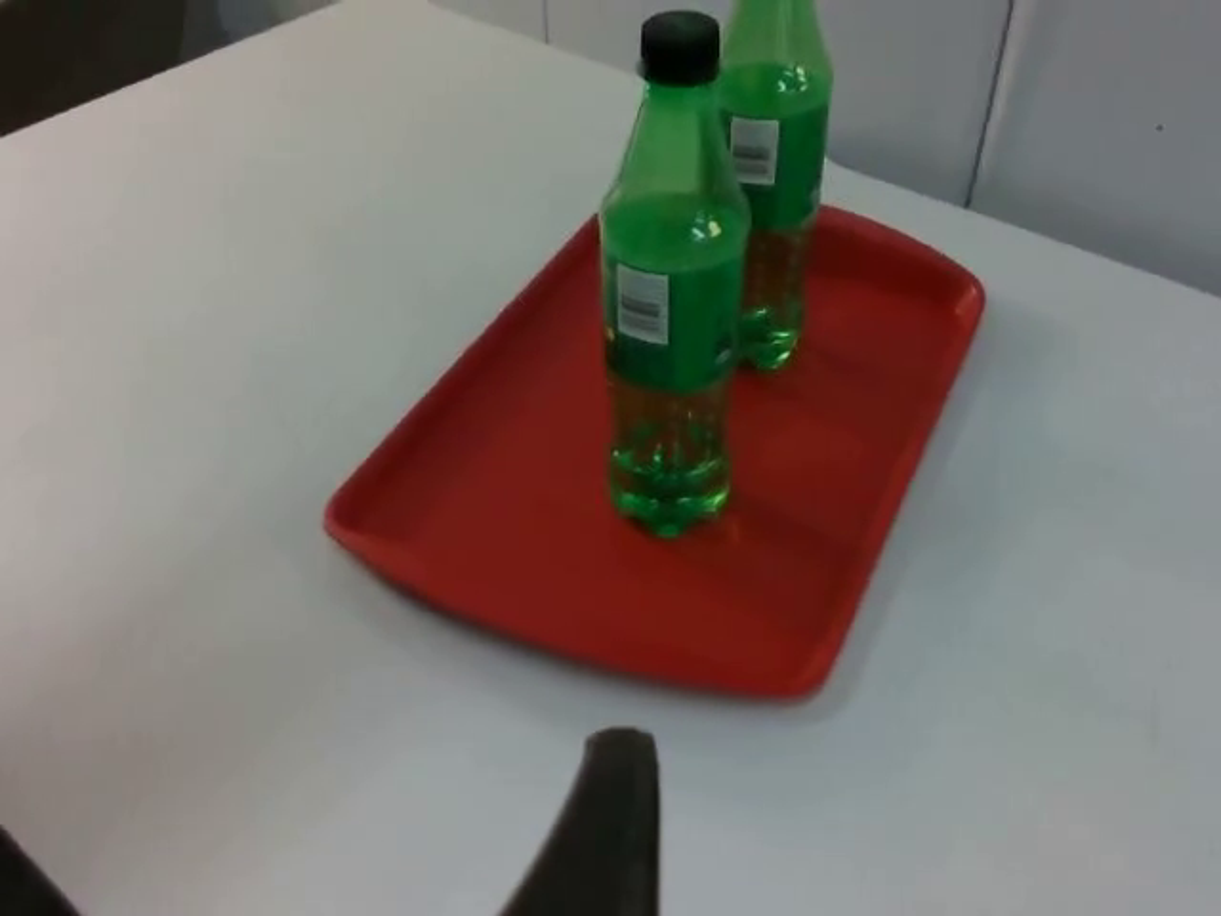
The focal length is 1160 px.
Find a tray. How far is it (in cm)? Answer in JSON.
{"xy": [481, 510], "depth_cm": 58.2}
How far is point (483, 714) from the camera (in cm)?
49.2
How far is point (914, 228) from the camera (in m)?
0.778
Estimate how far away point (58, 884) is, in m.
0.440
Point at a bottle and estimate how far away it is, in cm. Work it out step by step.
Position in the image: (676, 214)
Edges: (603, 273), (743, 273)
Size in pixels = 743 − 603 = 140 px
Real size ≈ 5.7 cm
Depth = focal length × real size / size in pixels = 1160 × 5.7 / 140 = 47.2 cm
